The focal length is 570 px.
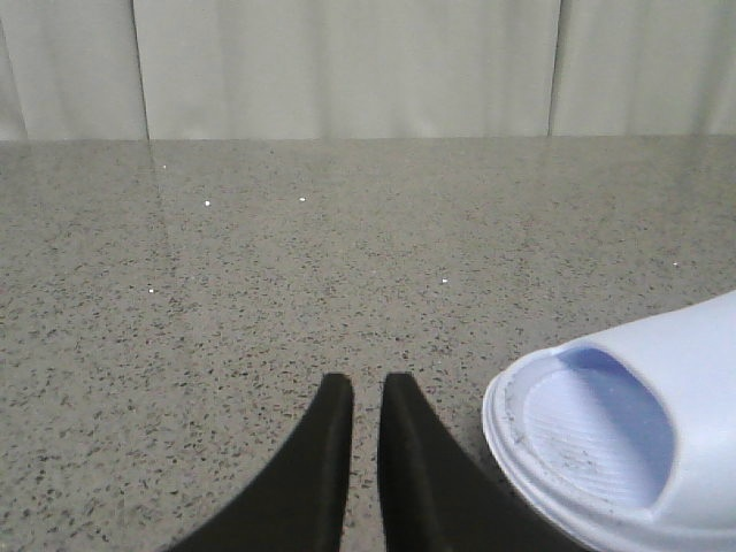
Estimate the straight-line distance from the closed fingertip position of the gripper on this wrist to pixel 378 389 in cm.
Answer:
13.0

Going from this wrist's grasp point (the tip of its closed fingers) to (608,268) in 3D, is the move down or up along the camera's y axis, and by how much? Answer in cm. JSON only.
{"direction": "up", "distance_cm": 2.4}

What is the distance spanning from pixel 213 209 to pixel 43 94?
279 millimetres

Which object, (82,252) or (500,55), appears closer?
(82,252)

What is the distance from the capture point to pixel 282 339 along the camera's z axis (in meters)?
0.28

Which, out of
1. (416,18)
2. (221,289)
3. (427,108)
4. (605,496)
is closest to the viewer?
(605,496)

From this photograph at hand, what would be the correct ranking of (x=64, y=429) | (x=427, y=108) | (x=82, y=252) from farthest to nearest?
(x=427, y=108) → (x=82, y=252) → (x=64, y=429)

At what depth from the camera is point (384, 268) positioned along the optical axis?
346 mm

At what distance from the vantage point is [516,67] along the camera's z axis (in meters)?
0.61

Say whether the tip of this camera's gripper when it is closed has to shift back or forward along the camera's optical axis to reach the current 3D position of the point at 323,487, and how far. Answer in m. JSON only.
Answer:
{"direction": "back", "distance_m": 0.042}

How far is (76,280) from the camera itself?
1.073 feet

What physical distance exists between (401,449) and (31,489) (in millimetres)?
171

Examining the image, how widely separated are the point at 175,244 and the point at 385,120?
0.33 metres

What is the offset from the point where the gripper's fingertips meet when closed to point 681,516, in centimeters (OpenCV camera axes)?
(8.5, 3.9, 3.9)

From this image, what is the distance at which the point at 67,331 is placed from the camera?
281mm

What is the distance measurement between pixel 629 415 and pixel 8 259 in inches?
13.75

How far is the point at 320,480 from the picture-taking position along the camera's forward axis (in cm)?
7.6

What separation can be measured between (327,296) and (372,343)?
0.05 metres

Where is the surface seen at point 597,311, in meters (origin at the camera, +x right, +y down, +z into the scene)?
(0.122, 0.031, 0.305)

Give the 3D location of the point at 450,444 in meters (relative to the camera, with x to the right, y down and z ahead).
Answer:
(0.012, 0.029, 0.086)

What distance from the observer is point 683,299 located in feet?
1.04

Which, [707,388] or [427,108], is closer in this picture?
[707,388]

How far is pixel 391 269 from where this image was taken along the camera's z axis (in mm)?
345

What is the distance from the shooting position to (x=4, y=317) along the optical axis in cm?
29.0

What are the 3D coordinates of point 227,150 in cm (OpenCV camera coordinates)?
(-14.3, -10.4, 57.2)

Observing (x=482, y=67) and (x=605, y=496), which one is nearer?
(x=605, y=496)

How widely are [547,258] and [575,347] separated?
0.477ft
